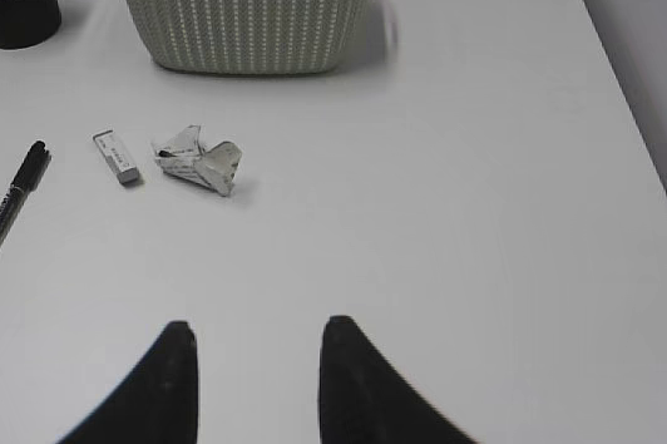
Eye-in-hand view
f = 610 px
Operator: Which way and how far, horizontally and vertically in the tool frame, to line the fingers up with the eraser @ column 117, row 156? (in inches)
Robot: Left by 4.0 inches, down by 2.4 inches
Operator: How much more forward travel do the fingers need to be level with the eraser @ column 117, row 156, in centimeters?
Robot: Around 34.9 centimeters
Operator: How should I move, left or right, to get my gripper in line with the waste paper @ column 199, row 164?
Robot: Left
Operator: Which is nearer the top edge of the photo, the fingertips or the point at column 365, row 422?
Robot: The fingertips
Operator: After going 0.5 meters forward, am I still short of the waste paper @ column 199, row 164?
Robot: Nope
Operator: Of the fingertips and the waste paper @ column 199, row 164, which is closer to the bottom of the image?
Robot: The fingertips
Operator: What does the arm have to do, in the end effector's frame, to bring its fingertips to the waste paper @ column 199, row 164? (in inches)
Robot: Left by 1.5 inches, down by 2.4 inches, forward by 12.8 inches
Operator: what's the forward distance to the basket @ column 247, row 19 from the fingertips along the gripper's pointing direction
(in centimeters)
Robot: Around 40.9 centimeters
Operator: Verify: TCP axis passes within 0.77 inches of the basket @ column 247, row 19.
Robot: Nope
